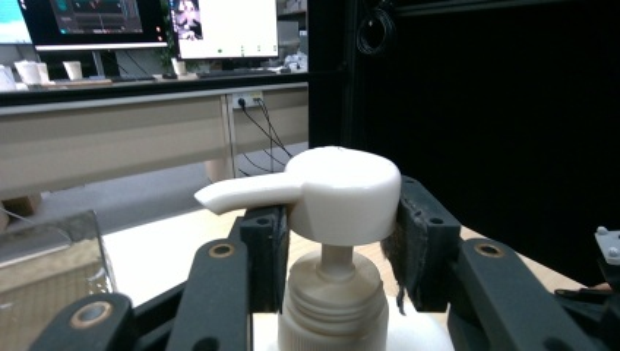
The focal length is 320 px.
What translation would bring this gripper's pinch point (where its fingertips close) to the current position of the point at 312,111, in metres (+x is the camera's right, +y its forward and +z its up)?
(0.003, 1.381, 0.309)

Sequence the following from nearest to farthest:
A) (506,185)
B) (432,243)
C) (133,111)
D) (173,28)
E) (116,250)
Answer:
1. (432,243)
2. (116,250)
3. (506,185)
4. (133,111)
5. (173,28)

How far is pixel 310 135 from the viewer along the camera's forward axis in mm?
1556

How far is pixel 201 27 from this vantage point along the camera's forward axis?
5.653 ft

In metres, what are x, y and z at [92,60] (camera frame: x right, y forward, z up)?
(-1.178, 1.709, 0.627)

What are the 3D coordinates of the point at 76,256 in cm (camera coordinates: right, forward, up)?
(-32.3, 43.6, -11.2)

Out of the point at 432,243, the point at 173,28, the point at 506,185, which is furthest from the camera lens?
the point at 173,28

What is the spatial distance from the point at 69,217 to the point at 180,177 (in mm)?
2119

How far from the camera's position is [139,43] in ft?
5.56

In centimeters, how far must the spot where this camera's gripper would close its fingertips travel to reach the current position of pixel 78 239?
45.9

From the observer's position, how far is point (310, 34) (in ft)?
4.40

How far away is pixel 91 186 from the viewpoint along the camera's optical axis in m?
2.24

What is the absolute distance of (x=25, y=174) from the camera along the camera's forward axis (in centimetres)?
133.9

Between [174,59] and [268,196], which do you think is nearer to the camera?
[268,196]

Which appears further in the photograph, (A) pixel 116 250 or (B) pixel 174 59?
(B) pixel 174 59

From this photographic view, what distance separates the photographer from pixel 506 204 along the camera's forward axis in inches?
44.37

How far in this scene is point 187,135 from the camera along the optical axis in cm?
160.4

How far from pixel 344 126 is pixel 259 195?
4.806 feet

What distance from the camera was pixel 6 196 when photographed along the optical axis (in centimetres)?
133.6

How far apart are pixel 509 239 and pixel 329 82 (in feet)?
3.15

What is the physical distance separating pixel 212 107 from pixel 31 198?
4.107 ft

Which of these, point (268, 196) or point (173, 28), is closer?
point (268, 196)

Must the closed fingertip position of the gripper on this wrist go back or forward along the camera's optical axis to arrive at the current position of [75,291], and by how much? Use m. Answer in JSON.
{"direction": "forward", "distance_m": 0.299}

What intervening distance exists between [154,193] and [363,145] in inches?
57.99

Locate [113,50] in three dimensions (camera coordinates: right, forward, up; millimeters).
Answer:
(-1056, 1692, 676)

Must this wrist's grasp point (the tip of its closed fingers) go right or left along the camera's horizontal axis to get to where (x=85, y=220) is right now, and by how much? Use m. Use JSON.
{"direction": "left", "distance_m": 0.310}

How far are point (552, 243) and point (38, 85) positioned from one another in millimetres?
2153
